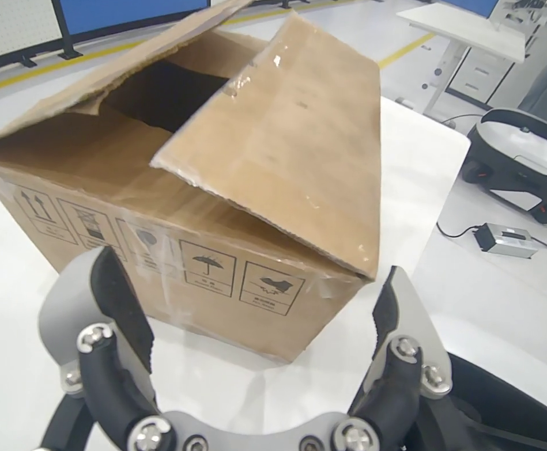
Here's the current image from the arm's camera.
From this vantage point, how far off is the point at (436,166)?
53.8 centimeters.
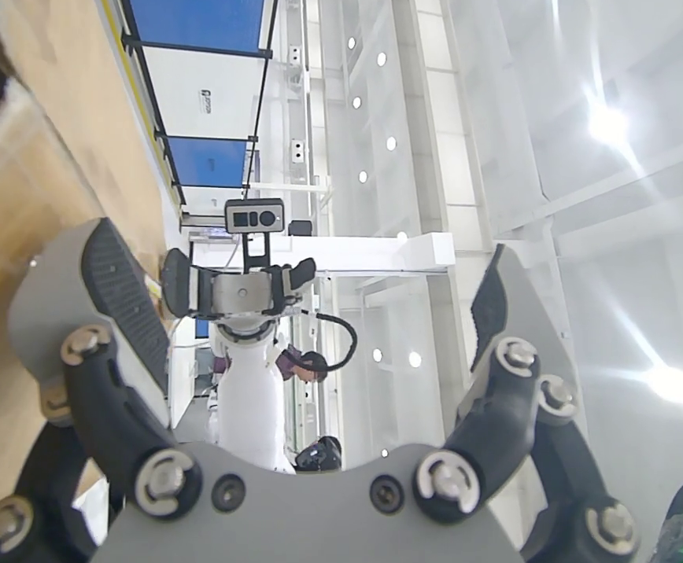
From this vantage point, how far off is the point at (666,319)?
336.5 centimeters.
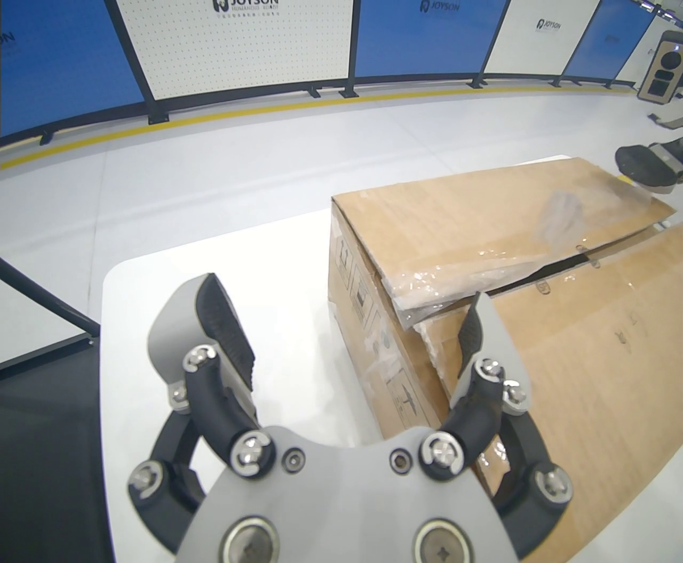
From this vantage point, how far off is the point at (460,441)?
6.1 centimeters.
